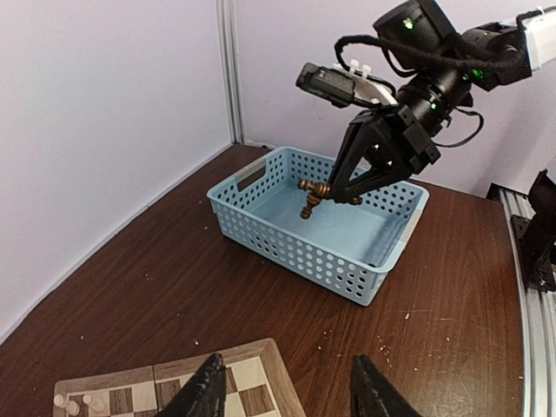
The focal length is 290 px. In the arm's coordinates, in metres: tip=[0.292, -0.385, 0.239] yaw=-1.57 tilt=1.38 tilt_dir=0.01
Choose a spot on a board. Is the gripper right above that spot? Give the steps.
Board: at (259, 387)
Going straight down, the gripper lands: below the image
Gap right in the image: about -0.042 m
Gap up in the image: about 0.070 m
Image right, in the arm's axes = (cos(yaw), sin(yaw)) = (cos(-1.57), sin(-1.57)) = (0.001, -1.000)
Image up, in the arm's axes = (-sin(yaw), cos(yaw)) = (1.000, 0.001)
Move = gap right * image right + gap up * image up = -0.042 * (0.001, -1.000) + 0.070 * (1.000, 0.001) = (0.070, 0.042) m
Goal = tip + move = (0.292, -0.385) + (0.070, 0.042) = (0.362, -0.343) m
Distance to move = sqrt(0.070^2 + 0.042^2) = 0.082 m
Lined up (within 0.02 m)? 0.082 >= 0.02, so no
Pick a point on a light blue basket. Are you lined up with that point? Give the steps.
Light blue basket: at (304, 245)
Going straight down, the gripper lands: below the image
Gap right in the image: about 0.010 m
Gap up in the image: about 0.230 m
Image right, in the arm's axes = (cos(yaw), sin(yaw)) = (cos(-1.57), sin(-1.57)) = (0.001, -1.000)
Image up, in the arm's axes = (-sin(yaw), cos(yaw)) = (1.000, 0.001)
Move = gap right * image right + gap up * image up = 0.010 * (0.001, -1.000) + 0.230 * (1.000, 0.001) = (0.230, -0.010) m
Goal = tip + move = (0.292, -0.385) + (0.230, -0.010) = (0.522, -0.395) m
Distance to move = sqrt(0.230^2 + (-0.010)^2) = 0.230 m
Lined up (within 0.02 m)? 0.230 >= 0.02, so no
